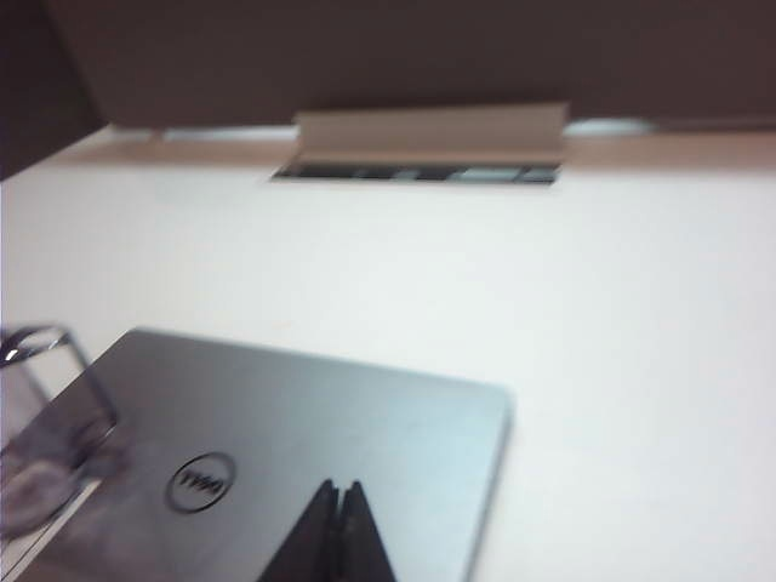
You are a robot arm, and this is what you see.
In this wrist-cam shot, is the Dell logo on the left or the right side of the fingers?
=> left
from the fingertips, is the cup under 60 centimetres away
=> yes
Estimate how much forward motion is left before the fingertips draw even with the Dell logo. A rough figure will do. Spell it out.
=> fifteen centimetres
